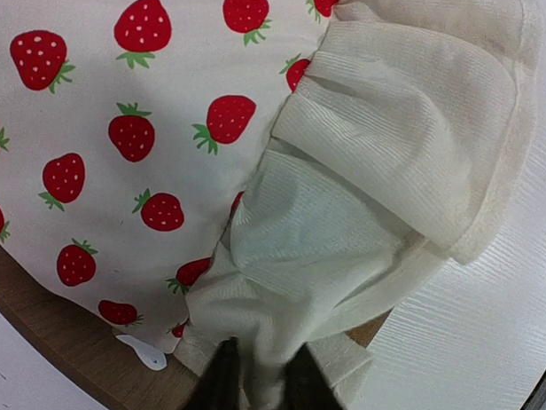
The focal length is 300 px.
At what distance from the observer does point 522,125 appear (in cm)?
7.7

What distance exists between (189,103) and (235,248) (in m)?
0.054

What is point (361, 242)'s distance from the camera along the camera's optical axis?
96 mm

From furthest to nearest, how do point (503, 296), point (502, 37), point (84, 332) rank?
point (503, 296)
point (84, 332)
point (502, 37)

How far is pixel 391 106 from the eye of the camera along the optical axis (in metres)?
0.091

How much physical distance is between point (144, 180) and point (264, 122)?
0.045 m

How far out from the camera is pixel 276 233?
0.103 meters

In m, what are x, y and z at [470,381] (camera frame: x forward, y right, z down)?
(0.184, 0.164, 0.146)

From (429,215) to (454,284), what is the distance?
0.144 meters

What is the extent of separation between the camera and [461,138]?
8.4 cm

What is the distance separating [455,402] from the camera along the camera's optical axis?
185 mm

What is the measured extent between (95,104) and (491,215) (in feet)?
0.405

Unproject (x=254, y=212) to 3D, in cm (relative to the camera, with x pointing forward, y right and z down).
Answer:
(10.9, -0.7, 0.3)

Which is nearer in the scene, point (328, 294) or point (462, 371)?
point (328, 294)

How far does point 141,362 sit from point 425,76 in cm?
17.5

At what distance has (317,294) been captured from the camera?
0.090 meters

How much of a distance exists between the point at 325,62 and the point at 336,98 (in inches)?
0.59

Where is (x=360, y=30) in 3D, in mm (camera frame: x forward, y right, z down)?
(95, 32, -64)

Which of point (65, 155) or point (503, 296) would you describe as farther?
point (503, 296)

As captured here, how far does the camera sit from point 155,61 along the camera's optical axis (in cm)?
7.4

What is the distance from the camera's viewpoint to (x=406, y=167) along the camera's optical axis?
8.4 centimetres

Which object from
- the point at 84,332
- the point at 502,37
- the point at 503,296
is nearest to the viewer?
the point at 502,37

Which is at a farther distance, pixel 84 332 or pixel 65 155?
pixel 84 332
